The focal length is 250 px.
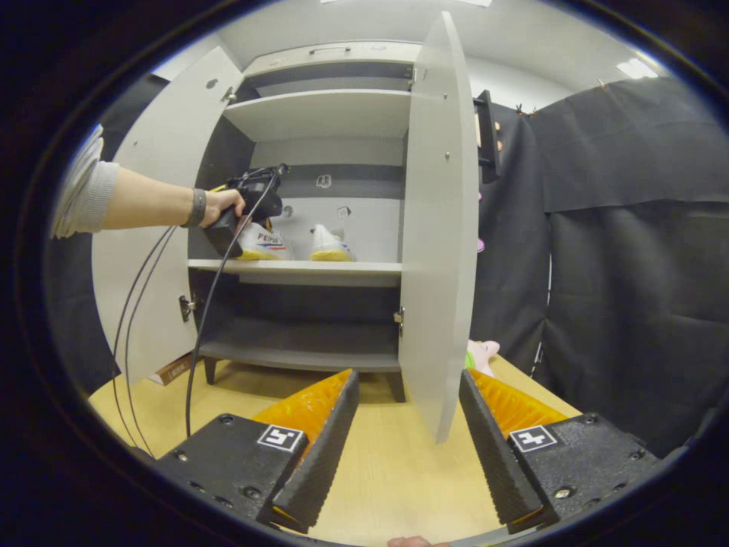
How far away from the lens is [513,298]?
91.0cm

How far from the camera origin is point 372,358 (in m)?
0.437

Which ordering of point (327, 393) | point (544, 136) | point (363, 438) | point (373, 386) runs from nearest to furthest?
1. point (327, 393)
2. point (363, 438)
3. point (373, 386)
4. point (544, 136)

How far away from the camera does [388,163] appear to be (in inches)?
26.11

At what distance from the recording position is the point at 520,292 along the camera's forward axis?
0.904 meters

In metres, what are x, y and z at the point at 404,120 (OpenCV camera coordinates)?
(0.085, -0.468, 0.526)

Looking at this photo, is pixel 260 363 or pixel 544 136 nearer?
pixel 260 363

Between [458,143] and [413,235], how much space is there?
0.187 m

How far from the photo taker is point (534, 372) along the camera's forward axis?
91.0cm

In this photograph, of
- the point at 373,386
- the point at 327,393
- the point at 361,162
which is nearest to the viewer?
the point at 327,393

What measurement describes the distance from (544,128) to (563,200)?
1.565 feet

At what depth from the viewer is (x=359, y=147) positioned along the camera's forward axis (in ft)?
2.170

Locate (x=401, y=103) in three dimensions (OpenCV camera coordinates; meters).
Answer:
(0.063, -0.463, 0.443)

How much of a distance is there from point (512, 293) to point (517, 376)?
0.491 metres

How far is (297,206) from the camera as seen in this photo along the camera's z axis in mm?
689

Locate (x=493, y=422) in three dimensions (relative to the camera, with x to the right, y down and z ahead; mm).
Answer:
(52, 73, 74)

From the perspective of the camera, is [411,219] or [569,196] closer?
[411,219]

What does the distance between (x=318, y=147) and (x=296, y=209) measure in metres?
0.240

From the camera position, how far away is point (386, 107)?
46.9cm

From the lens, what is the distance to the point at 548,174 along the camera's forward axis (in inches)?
31.14

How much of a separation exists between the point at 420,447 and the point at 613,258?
94.4 centimetres

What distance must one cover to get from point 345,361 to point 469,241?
0.349 metres
